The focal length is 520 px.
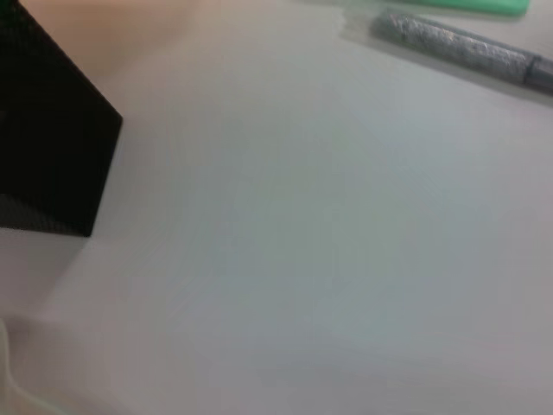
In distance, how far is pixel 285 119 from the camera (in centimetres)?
27.9

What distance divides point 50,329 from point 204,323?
7.9 cm

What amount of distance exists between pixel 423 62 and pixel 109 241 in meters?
0.187

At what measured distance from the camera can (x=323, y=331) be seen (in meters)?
0.239

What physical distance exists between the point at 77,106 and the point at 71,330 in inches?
4.29

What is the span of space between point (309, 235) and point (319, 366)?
0.199 feet

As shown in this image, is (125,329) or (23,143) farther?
(125,329)

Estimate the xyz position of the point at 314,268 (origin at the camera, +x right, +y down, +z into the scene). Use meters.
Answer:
(0.021, 0.028, 0.250)

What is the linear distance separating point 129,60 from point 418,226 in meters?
0.189

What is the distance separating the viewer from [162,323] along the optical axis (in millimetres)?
254

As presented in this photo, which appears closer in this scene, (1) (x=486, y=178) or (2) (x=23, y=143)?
(2) (x=23, y=143)

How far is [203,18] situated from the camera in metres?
0.310

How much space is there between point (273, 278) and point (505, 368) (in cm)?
10.6

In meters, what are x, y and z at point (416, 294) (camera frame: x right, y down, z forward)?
(0.065, 0.038, 0.238)

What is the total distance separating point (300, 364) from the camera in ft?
0.776

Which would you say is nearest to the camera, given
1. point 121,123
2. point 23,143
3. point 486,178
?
point 23,143

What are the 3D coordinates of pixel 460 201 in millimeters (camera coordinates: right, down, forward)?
(89, -4, 248)

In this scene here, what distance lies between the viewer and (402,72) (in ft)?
0.904

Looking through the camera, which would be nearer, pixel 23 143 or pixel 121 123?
pixel 23 143

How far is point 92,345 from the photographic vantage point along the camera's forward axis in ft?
0.842

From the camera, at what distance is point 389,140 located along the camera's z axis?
0.264 m

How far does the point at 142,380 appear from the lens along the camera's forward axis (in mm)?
247

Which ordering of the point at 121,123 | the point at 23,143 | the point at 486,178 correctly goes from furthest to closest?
1. the point at 121,123
2. the point at 486,178
3. the point at 23,143
